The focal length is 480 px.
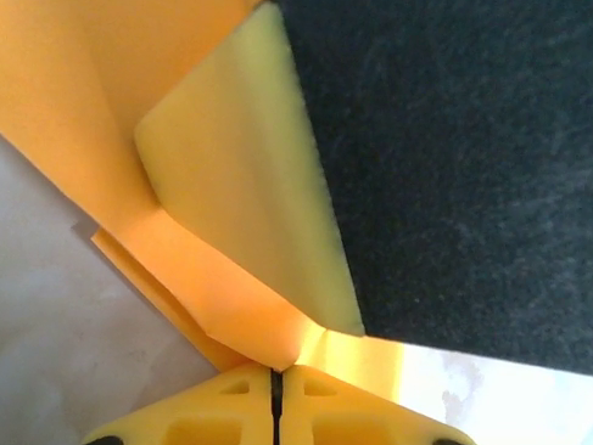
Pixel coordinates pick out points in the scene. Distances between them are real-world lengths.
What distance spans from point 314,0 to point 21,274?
56mm

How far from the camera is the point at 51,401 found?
71mm

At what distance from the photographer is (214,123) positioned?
0.169 ft

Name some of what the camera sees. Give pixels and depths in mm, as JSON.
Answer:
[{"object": "paler yellow strip", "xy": [246, 198], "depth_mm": 54}, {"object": "paper", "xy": [76, 77], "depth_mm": 68}]

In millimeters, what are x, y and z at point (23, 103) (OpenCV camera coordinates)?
(-38, -16, 64)

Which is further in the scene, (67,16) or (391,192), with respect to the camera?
(67,16)

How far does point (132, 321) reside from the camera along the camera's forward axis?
77 mm

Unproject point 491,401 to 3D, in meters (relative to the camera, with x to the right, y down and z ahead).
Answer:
(0.059, 0.054, 0.147)

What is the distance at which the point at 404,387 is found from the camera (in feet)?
0.400

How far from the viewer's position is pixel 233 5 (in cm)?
8.0

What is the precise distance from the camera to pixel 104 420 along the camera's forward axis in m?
0.076

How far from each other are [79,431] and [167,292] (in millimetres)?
25

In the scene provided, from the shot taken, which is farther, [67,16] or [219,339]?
[219,339]

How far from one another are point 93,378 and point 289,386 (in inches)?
1.24

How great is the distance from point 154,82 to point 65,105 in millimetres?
14

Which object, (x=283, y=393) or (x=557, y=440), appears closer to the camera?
(x=283, y=393)

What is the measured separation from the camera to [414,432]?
0.067 meters

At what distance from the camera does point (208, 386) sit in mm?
80
